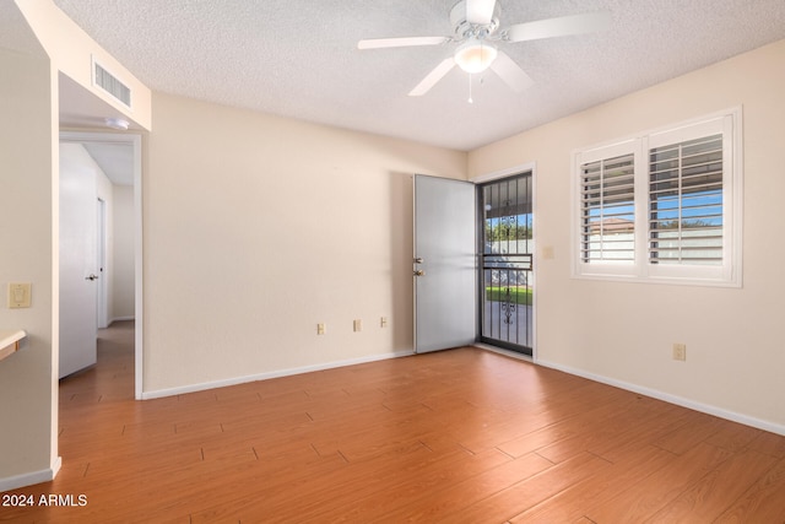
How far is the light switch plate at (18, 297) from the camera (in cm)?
179.3
